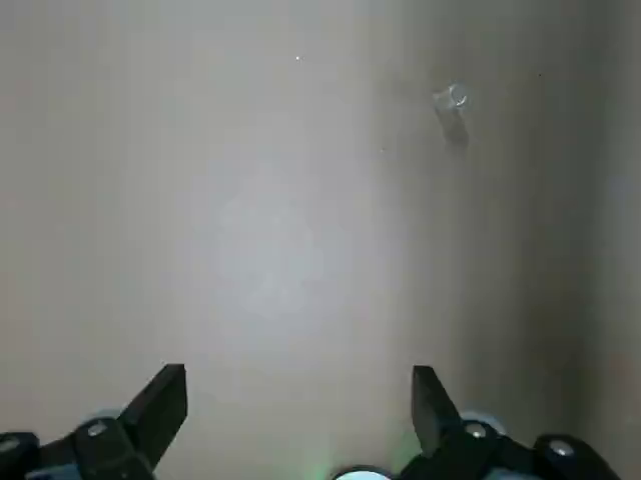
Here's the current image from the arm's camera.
Query: farther from camera: the point at (611, 78) than the point at (61, 436)?
Result: no
Query: Say the depth of the point at (467, 163).
Result: 22.0 inches
Query: farther from camera: the point at (383, 388) or the point at (229, 114)?
Result: the point at (383, 388)
Query: Please report the distance between the lens and the point at (381, 119).
Result: 21.7 inches
Query: distance camera the point at (350, 188)
Result: 22.7 inches
Query: How far is the point at (229, 114) to the point at (381, 119)?
Result: 8.5 inches
